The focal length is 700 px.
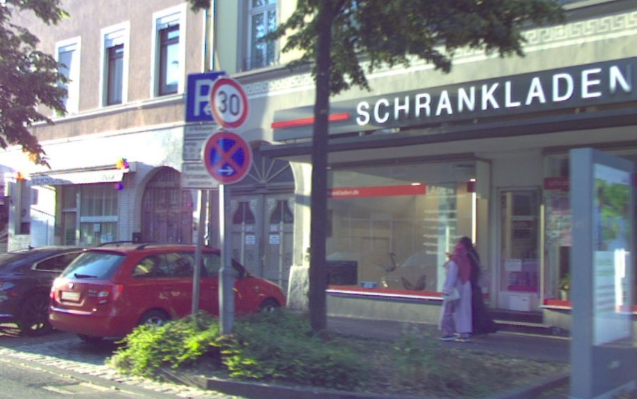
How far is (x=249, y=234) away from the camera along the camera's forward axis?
16634mm

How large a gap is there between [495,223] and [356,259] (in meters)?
3.87

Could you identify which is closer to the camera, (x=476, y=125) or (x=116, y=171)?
(x=476, y=125)

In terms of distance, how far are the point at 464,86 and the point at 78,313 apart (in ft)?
22.8

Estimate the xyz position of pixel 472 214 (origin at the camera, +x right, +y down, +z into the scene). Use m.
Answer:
(3.29, 0.32, 15.29)

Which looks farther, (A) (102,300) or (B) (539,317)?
(B) (539,317)

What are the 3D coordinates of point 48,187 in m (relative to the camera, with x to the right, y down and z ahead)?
(-8.62, -0.39, 21.56)

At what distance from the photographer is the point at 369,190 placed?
14.2m

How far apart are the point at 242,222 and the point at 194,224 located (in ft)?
4.77

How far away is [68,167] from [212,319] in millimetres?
12449

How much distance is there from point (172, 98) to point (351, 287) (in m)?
6.87

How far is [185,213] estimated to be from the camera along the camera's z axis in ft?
59.0

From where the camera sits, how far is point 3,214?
2577cm

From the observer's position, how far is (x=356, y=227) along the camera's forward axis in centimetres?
1614

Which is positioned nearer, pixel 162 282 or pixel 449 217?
pixel 162 282

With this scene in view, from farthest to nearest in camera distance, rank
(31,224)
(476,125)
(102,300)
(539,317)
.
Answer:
(31,224), (539,317), (476,125), (102,300)

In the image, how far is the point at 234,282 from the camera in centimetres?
1088

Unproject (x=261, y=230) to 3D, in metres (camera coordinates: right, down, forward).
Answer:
(-1.36, 0.71, 16.35)

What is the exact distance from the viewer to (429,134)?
11.8 meters

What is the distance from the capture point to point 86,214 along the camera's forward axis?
2054 centimetres

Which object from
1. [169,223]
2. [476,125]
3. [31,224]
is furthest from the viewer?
[31,224]

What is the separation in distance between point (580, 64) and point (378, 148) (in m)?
3.60

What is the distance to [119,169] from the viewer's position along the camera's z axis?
18.6 m
